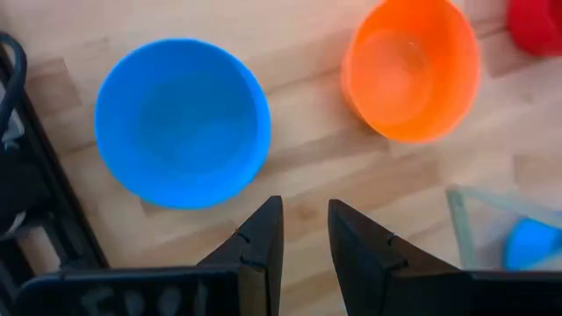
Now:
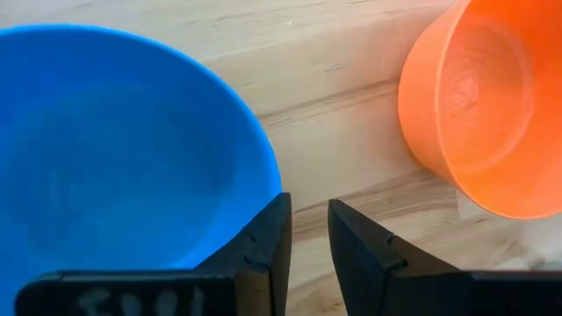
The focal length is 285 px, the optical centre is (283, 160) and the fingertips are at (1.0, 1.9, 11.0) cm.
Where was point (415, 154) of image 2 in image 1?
[355, 114]
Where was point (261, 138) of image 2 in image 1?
[264, 102]
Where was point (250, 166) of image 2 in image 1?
[259, 117]
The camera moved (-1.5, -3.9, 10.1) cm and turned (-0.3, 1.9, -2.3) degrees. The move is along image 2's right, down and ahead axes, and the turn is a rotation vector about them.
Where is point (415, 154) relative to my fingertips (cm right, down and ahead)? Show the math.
Match in image 1: (355, 114)
Lens distortion: small
Corrected for the turn = (355, 114) rotated by (0.3, -1.9, 2.3) degrees = (347, 116)
Shift in x = 347 - 415 = -68 px
Pixels from centre = 347 - 283 = 64 px
Depth = (focal length · move right - pixels from centre · move ahead) / shift = (285 · (-1.5) - 64 · 10.1) / (-68) = (-427.5 - 646.4) / (-68) = -1073.9 / (-68) = 15.8 cm
Right of the camera = (x - centre x) · depth / focal length = (415 - 283) · 15.8 / 285 = 7.3 cm
Down from the camera = (y - centre y) · depth / focal length = (154 - 160) · 15.8 / 285 = -0.3 cm
Offset = (right, down, depth) - fingertips = (7.3, -0.3, 15.8) - (1.0, 1.9, 11.0) = (6.3, -2.2, 4.8) cm
Between the fingers? no
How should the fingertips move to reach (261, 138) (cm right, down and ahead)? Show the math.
Match in image 1: (264, 102)
Lens distortion: small
Corrected for the turn = (264, 102) rotated by (0.3, -1.9, 2.3) degrees = (257, 99)
Shift in y = 99 - 138 = -39 px
Pixels from centre = 99 - 160 = -61 px
Depth = (focal length · move down - pixels from centre · move ahead) / shift = (285 · (-3.9) - (-61) · 10.1) / (-39) = (-1111.5 - (-616.1)) / (-39) = -495.4 / (-39) = 12.7 cm
Right of the camera = (x - centre x) · depth / focal length = (261 - 283) · 12.7 / 285 = -1.0 cm
Down from the camera = (y - centre y) · depth / focal length = (138 - 160) · 12.7 / 285 = -1.0 cm
Offset = (right, down, depth) - fingertips = (-1.0, -1.0, 12.7) - (1.0, 1.9, 11.0) = (-2.0, -2.9, 1.7) cm
Between the fingers? no
